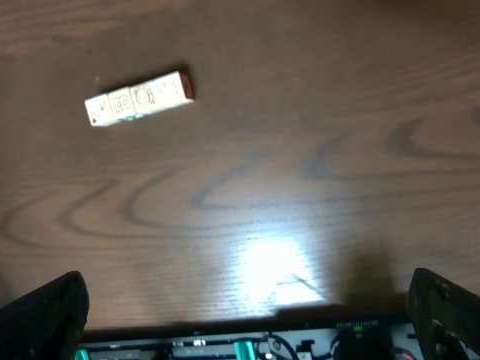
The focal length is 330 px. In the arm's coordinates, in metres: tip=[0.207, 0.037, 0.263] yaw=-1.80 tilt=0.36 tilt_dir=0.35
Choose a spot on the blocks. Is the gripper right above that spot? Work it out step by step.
Blocks: pixel (141, 99)
Going straight down, the gripper lands at: (293, 179)
Offset right in the picture ≈ -0.163 m
Offset up in the picture ≈ 0.087 m
Picture right, in the arm's axes = (cos(yaw), sin(yaw)) = (cos(-1.80), sin(-1.80)) = (-0.227, -0.974)
Picture up, in the arm's axes = (-sin(yaw), cos(yaw)) = (0.974, -0.227)
Move = offset right × picture right + offset up × picture up = -0.163 × (-0.227, -0.974) + 0.087 × (0.974, -0.227) = (0.122, 0.139) m
Target = tip + move = (0.207, 0.037) + (0.122, 0.139) = (0.329, 0.176) m
Length of the move = √(0.122² + 0.139²) = 0.185 m
Lined up (within 0.02 m)? 0.185 ≥ 0.02, so no
